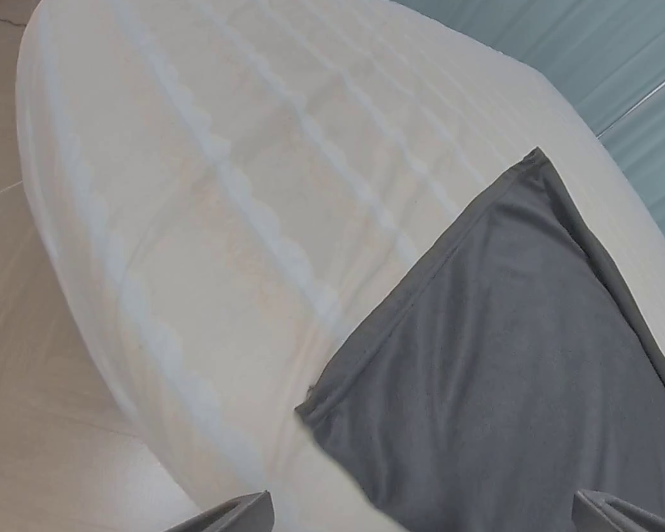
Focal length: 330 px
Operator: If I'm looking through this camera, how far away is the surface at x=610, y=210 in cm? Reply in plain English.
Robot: That's 51.2 cm.
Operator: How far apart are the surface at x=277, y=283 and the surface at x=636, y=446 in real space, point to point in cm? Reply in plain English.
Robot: My estimate is 35.0 cm.
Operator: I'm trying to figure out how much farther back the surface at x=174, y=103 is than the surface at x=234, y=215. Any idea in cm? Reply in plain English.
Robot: Around 2.8 cm deeper.
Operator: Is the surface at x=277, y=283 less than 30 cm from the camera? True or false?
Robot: true
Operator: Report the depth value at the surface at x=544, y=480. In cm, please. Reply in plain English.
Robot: 14.6 cm.
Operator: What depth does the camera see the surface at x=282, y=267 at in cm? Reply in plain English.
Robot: Estimated at 17.5 cm.
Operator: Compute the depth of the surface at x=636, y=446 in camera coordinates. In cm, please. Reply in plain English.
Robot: Estimated at 19.4 cm.
